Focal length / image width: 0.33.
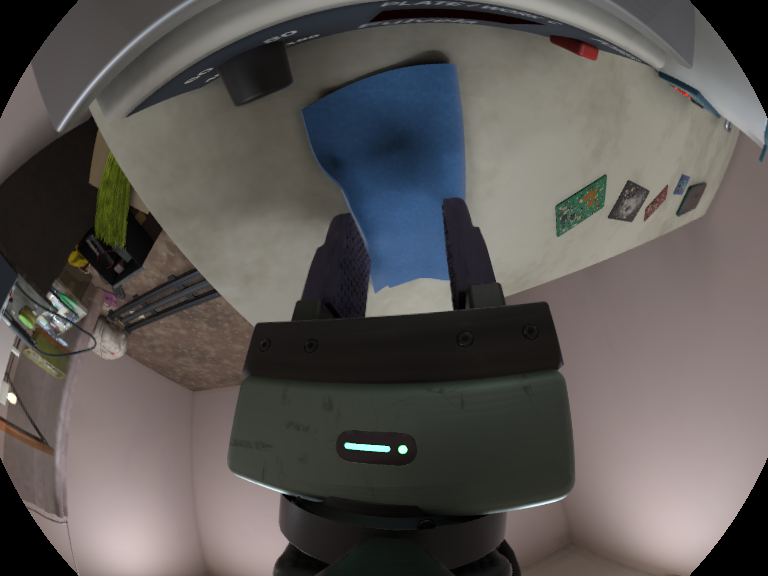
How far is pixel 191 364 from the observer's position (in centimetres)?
193.3

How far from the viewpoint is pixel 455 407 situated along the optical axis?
51 mm

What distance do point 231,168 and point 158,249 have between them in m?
1.454

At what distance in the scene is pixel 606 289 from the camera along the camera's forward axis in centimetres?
85.2

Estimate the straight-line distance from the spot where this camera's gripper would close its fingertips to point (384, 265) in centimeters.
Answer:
5.8

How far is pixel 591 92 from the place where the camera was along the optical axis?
0.094 m

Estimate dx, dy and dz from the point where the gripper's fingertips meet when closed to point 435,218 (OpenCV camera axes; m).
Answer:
(0.023, -0.015, 0.024)

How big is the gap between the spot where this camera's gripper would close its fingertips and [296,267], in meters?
0.084

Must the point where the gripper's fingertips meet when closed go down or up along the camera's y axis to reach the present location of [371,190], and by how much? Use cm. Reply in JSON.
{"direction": "up", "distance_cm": 2.7}

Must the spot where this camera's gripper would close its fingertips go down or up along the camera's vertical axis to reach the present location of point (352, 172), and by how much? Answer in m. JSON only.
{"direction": "up", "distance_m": 0.033}

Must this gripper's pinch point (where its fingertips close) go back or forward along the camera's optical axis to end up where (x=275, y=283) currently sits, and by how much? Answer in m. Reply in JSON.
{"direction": "forward", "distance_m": 0.050}

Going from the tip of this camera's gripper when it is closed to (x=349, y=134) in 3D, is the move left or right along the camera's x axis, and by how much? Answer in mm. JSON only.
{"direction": "left", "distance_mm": 27}

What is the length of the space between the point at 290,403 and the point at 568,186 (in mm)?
236

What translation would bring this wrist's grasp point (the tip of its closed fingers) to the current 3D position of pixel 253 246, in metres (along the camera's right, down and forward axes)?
(-0.094, 0.001, 0.020)

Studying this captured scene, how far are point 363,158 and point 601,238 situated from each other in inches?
11.89

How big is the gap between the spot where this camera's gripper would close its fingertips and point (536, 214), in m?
0.133

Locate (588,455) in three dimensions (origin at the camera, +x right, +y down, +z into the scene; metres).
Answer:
(1.333, 1.092, 1.001)

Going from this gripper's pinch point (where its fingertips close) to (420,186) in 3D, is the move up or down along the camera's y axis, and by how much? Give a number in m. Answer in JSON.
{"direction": "up", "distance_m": 0.031}

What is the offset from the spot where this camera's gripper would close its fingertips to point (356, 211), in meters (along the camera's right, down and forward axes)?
(-0.026, -0.017, 0.016)

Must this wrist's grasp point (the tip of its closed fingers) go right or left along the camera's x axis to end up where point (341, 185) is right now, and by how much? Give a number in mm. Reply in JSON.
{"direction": "left", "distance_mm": 31}
